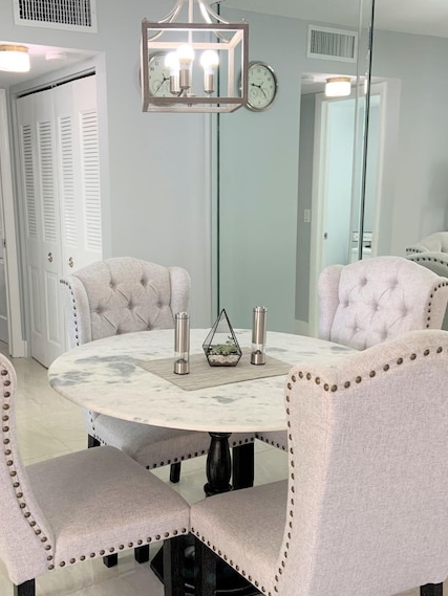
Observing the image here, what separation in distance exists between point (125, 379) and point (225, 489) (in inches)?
23.7

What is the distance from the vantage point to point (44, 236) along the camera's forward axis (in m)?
4.77

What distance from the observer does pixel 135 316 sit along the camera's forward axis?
2.96 m

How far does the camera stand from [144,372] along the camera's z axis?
7.16ft

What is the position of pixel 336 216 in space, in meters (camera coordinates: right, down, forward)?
(0.57, -0.41, 3.44)

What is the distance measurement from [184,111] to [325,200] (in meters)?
1.48

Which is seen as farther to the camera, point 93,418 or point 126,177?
point 126,177

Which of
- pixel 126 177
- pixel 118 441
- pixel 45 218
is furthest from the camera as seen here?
pixel 45 218

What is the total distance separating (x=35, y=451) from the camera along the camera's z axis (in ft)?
11.3

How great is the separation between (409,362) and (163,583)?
144 cm

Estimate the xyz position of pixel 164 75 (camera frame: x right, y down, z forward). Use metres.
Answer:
(-0.33, -1.24, 3.75)

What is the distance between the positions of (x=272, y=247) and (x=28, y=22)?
1785 millimetres

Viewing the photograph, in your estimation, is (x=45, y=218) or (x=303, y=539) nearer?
(x=303, y=539)

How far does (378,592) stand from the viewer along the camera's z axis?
5.28 ft

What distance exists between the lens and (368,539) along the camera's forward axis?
1.50 m

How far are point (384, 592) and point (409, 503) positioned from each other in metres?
0.28

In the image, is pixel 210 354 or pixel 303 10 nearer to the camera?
pixel 210 354

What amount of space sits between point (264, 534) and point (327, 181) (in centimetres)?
219

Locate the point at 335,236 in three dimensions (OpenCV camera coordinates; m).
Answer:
(0.57, -0.31, 3.45)

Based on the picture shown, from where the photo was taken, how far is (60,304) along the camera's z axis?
4608 millimetres

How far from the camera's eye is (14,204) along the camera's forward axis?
5.05 m

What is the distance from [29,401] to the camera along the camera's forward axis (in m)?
4.22

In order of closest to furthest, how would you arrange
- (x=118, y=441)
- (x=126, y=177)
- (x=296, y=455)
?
(x=296, y=455) < (x=118, y=441) < (x=126, y=177)
